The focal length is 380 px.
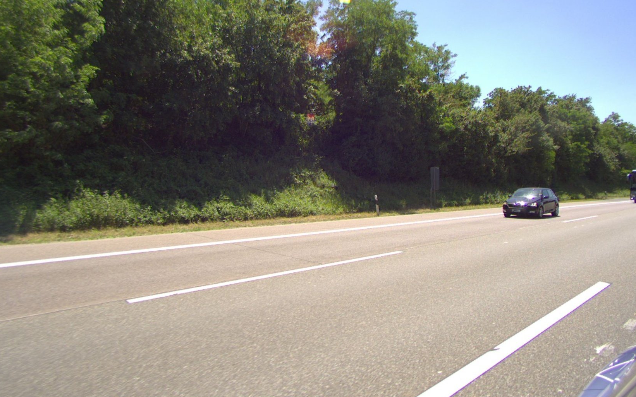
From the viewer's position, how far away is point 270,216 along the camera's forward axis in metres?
17.6

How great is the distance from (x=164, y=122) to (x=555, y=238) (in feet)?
53.0

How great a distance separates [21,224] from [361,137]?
20.0 meters

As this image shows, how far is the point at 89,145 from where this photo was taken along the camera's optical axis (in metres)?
16.8

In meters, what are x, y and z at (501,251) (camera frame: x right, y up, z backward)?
(4.13, -1.14, -8.92)

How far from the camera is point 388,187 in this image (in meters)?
27.1

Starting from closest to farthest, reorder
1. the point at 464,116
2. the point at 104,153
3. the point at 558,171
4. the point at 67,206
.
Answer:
the point at 67,206, the point at 104,153, the point at 464,116, the point at 558,171

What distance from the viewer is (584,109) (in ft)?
217

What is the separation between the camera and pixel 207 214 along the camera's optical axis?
606 inches

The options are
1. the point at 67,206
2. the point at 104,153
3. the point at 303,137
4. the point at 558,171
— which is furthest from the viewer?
the point at 558,171

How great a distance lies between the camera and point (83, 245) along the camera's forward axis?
29.9ft

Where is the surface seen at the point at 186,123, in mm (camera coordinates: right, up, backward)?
(-6915, 3795, -19839)

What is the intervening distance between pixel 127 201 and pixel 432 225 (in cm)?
1137

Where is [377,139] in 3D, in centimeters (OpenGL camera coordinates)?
(409, 397, -2673)

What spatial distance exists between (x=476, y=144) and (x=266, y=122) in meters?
21.2

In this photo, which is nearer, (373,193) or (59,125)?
(59,125)

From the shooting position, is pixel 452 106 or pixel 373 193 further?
pixel 452 106

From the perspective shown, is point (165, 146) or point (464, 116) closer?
point (165, 146)

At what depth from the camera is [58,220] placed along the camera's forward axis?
473 inches

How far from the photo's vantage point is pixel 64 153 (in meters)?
15.2

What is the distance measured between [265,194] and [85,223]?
8294 millimetres

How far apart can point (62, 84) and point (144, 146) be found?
173 inches

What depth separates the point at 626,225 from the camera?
49.3ft
